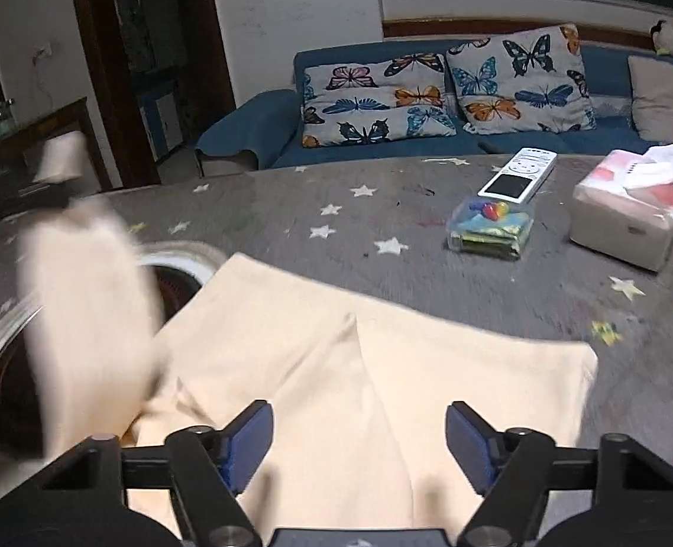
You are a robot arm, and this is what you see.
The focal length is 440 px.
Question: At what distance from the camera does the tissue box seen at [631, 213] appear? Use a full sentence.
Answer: The range from the camera to the tissue box seen at [631, 213] is 28.1cm.

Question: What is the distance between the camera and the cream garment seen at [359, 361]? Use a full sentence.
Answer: The camera is separated from the cream garment seen at [359, 361] by 22.4cm.

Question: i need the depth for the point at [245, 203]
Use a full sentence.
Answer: The camera is separated from the point at [245, 203] by 49.9cm.

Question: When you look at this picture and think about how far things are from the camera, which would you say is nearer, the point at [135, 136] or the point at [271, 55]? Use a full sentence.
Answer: Weighing the point at [135, 136] against the point at [271, 55] for camera distance, the nearer is the point at [271, 55].

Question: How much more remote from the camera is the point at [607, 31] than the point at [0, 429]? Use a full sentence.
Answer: In this image, the point at [607, 31] is behind the point at [0, 429] by roughly 148.8cm.

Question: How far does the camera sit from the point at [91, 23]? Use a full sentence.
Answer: From the viewpoint of this photo, the point at [91, 23] is 191.8cm away.

